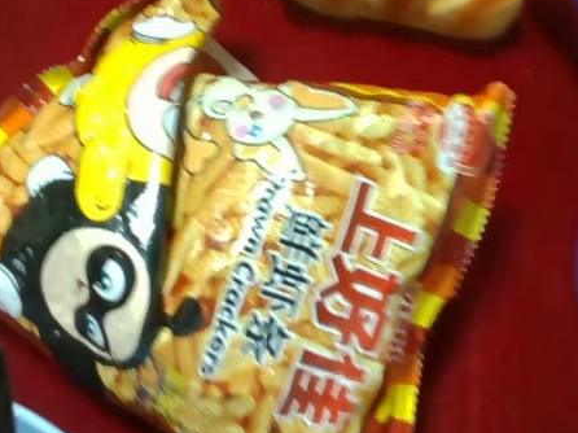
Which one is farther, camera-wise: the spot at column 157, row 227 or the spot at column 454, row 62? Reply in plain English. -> Measured from the camera, the farther of the spot at column 157, row 227 and the spot at column 454, row 62 is the spot at column 454, row 62.
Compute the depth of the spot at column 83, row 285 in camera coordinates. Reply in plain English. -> Measured from the camera, the spot at column 83, row 285 is 0.247 m away.
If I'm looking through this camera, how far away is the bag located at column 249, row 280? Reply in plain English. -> In camera coordinates, the bag located at column 249, row 280 has a depth of 0.240 m.
